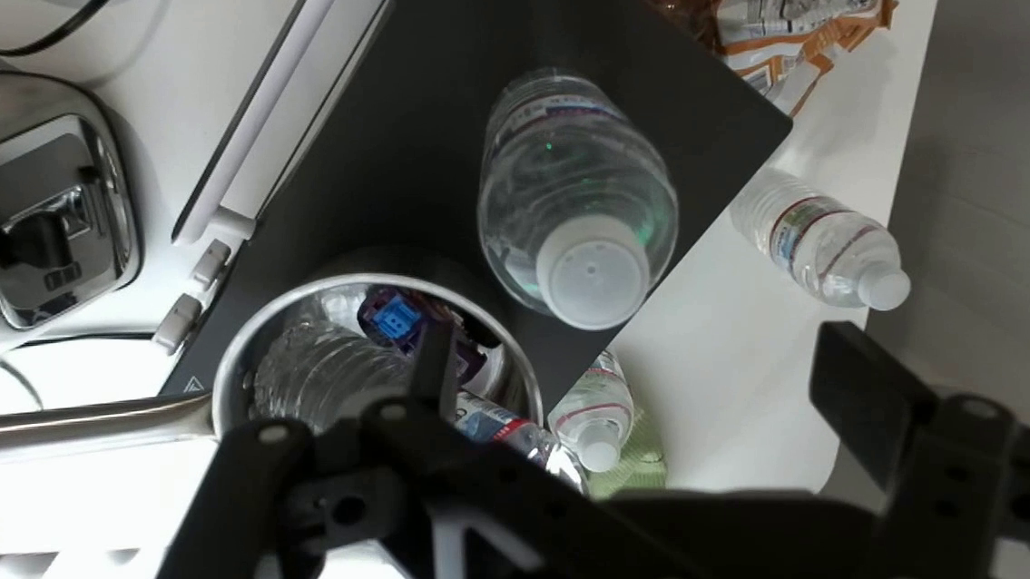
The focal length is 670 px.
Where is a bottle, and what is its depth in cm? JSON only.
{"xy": [577, 188], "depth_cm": 18.2}
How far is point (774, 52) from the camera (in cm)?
45.7
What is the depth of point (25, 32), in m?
0.50
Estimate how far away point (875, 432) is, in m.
0.13
